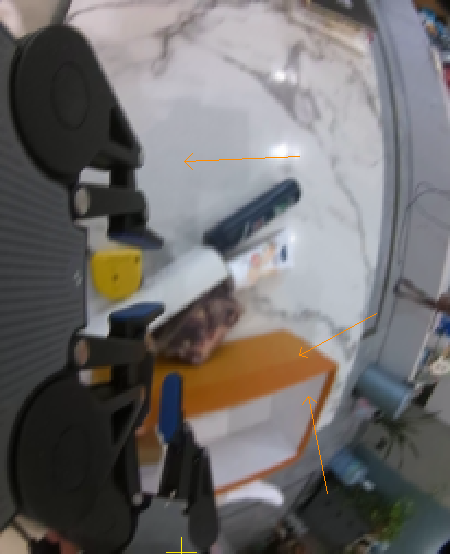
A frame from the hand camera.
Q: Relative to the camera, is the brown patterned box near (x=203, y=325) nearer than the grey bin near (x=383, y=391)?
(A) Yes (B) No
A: A
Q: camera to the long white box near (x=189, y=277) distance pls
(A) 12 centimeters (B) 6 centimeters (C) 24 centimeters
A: C
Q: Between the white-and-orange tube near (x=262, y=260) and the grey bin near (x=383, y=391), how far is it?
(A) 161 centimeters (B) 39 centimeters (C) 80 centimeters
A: A
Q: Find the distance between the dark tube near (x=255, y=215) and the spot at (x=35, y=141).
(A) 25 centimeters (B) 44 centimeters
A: A
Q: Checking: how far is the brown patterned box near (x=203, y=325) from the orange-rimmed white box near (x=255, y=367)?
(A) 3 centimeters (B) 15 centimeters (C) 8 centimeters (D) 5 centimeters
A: C
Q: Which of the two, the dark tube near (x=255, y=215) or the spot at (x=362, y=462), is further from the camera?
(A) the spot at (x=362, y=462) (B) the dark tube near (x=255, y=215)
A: A
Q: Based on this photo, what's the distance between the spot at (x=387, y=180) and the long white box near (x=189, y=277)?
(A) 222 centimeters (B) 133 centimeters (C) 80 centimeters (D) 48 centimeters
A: B
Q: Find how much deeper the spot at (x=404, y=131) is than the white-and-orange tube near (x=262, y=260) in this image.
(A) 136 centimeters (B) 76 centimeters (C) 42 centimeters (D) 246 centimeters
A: B
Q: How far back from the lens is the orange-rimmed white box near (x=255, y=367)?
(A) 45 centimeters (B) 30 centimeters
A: B
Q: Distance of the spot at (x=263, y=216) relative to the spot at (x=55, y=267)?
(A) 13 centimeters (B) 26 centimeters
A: B
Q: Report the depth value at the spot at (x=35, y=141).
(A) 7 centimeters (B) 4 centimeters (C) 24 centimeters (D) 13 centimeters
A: B
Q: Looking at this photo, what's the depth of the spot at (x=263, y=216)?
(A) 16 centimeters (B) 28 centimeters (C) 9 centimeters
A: B
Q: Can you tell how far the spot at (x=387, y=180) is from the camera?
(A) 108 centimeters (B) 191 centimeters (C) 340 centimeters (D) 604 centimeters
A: A
